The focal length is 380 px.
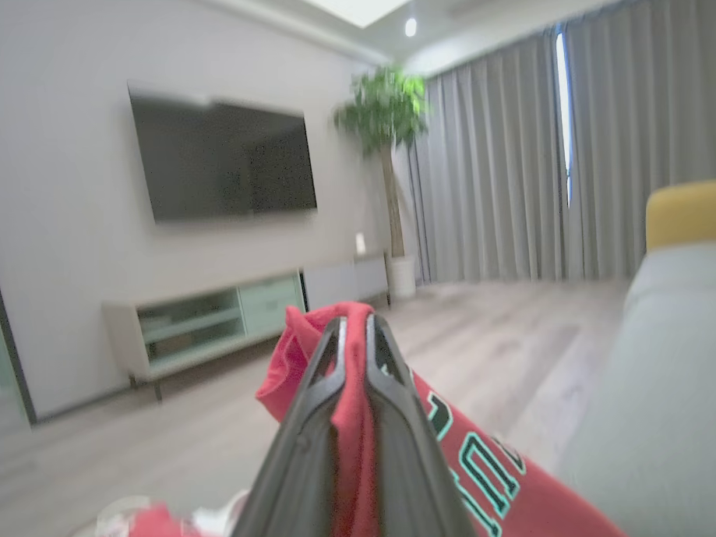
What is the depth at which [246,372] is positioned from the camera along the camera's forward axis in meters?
2.062

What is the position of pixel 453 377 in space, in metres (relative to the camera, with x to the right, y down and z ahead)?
(0.404, 0.464, 1.608)

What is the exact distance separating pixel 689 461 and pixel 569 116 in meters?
3.274

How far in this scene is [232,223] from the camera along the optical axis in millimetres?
2488

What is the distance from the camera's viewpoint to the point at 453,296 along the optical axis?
3.180 m

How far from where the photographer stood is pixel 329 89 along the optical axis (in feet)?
10.596

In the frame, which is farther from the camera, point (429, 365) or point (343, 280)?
point (343, 280)

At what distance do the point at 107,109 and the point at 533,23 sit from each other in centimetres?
306.8

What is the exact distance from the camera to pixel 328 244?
10.213ft

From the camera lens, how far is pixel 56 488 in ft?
3.851

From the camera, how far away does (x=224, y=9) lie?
2.553 m

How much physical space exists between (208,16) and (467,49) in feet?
6.995

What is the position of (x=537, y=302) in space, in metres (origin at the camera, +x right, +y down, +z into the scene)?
(1.230, 0.231, 2.626)

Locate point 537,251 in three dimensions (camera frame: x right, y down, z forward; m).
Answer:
(1.557, -0.145, 3.359)

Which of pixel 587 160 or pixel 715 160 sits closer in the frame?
pixel 715 160

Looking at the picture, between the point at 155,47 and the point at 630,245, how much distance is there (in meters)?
3.458

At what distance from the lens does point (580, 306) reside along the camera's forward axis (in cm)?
235.3

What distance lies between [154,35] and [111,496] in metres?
2.320

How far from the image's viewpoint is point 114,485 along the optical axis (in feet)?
3.776

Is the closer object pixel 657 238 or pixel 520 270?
pixel 657 238

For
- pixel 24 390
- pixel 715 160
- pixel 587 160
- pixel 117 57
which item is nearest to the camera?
pixel 24 390

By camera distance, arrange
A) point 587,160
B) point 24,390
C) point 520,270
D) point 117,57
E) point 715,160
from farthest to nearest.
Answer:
1. point 520,270
2. point 587,160
3. point 715,160
4. point 117,57
5. point 24,390

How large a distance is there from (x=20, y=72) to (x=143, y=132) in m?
0.547
